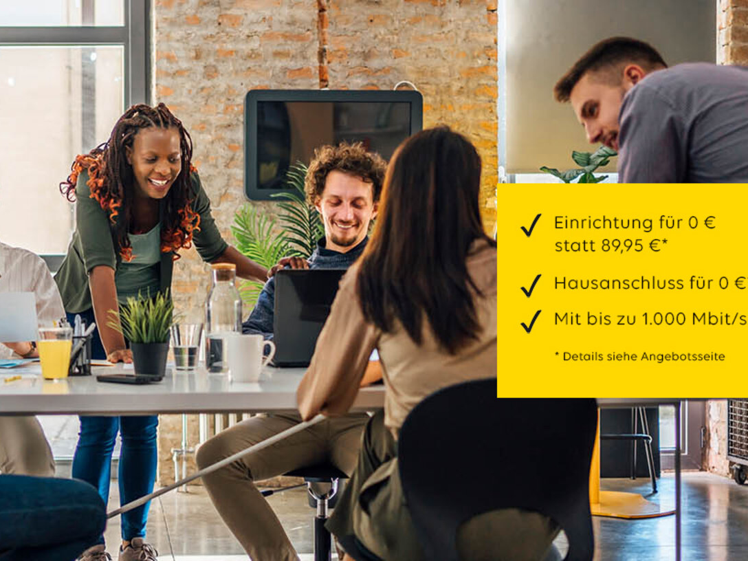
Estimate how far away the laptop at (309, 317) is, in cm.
256.4
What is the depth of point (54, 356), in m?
2.438
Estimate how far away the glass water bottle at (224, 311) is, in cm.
263.5
